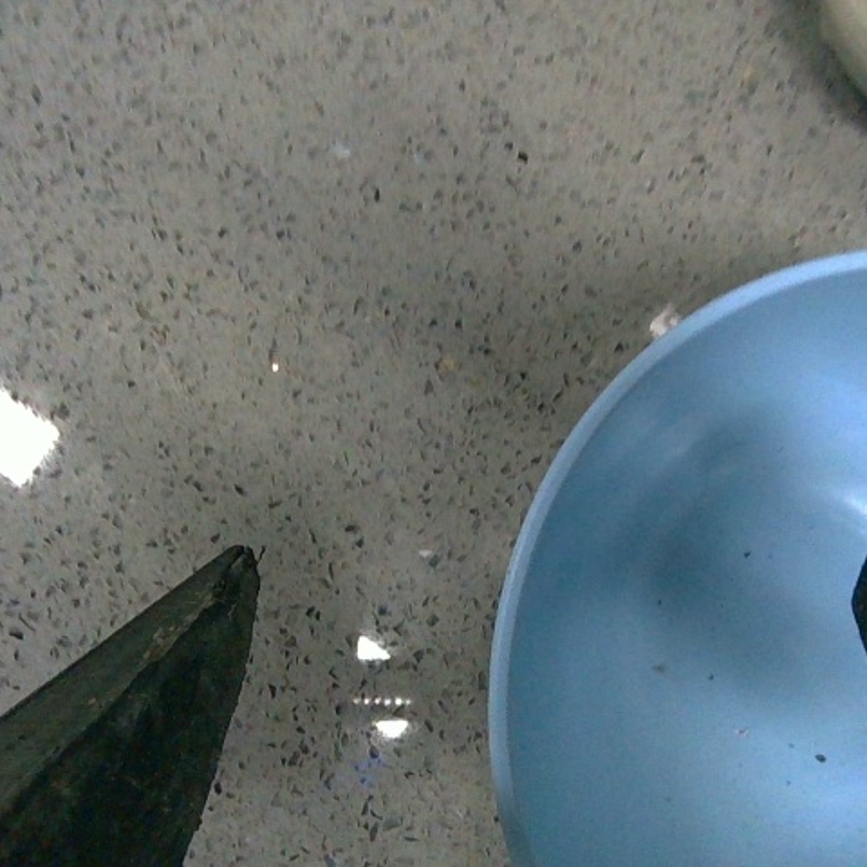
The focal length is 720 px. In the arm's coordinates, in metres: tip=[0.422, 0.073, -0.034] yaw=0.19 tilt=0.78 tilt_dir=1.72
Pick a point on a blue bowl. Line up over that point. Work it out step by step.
Blue bowl: pixel (864, 401)
Spot straight below the gripper: (556, 574)
Error right in the image ≈ 0.064 m
Error up in the image ≈ 0.036 m
Image right, in the arm's axes = (cos(yaw), sin(yaw)) = (cos(0.19), sin(0.19)) = (0.982, 0.189)
Image up, in the arm's axes = (-sin(yaw), cos(yaw)) = (-0.189, 0.982)
Move = error right × image right + error up × image up = 0.064 × (0.982, 0.189) + 0.036 × (-0.189, 0.982) = (0.056, 0.047) m
New position = tip + move = (0.422, 0.073) + (0.056, 0.047) = (0.478, 0.120) m
Distance to move = √(0.056² + 0.047²) = 0.073 m
Lined up to begin with (within 0.02 m)? 0.073 ≥ 0.02, so no
